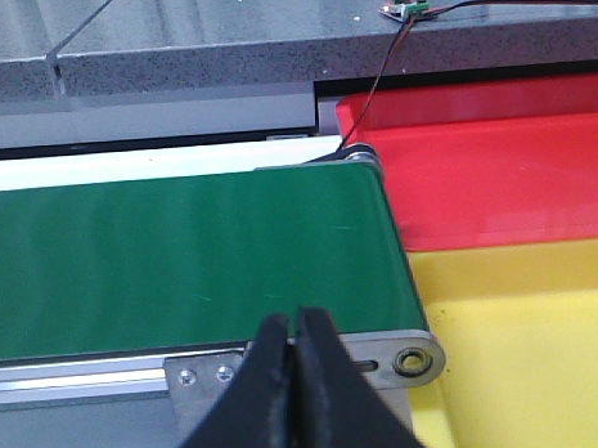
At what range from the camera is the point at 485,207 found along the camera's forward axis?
0.464 meters

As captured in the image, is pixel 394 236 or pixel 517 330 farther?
pixel 517 330

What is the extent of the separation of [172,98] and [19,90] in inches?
5.12

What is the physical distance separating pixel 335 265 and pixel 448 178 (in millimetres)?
231

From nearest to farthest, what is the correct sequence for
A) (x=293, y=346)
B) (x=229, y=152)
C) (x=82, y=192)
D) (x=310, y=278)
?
(x=293, y=346)
(x=310, y=278)
(x=82, y=192)
(x=229, y=152)

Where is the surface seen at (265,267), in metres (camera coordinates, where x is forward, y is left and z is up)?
(0.307, 0.016, -0.021)

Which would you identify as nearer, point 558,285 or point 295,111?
point 558,285

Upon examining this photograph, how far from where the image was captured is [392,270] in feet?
0.976

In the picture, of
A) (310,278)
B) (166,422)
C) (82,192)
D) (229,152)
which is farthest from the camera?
(229,152)

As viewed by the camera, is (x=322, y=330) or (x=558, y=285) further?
(x=558, y=285)

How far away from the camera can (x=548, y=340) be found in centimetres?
34.5

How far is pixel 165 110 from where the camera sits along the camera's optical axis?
58.0 centimetres

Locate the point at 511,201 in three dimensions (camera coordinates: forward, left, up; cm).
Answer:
(47.0, -15.6, 1.7)

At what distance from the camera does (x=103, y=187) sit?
1.255 feet

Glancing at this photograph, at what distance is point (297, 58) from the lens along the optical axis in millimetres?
539

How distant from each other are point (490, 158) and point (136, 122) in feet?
1.046

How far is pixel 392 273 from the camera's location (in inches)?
11.67

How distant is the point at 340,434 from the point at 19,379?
0.229 meters

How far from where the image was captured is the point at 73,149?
1.974 ft

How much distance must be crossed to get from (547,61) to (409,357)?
381mm

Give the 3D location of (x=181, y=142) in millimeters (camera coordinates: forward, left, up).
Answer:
(603, 112, 78)

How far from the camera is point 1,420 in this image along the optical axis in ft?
1.083

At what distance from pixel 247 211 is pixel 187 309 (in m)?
0.083
